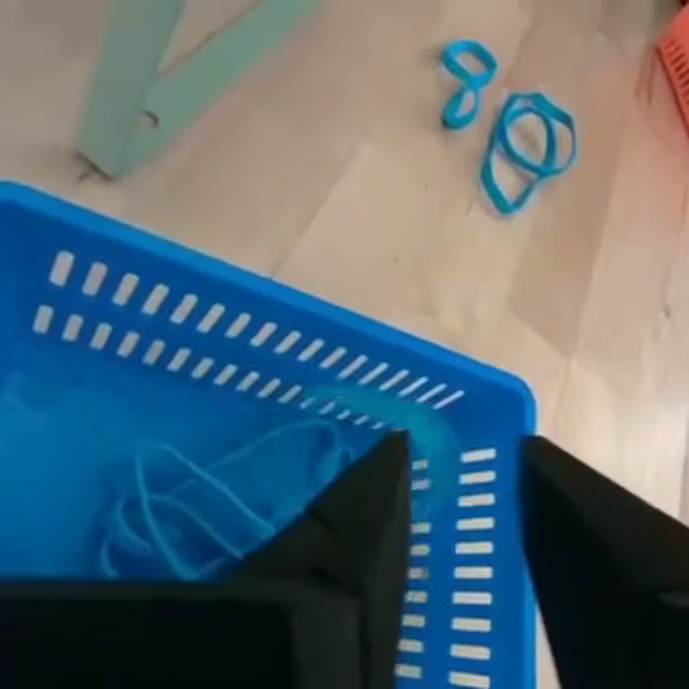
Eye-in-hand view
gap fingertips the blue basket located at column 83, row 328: 11.3 cm
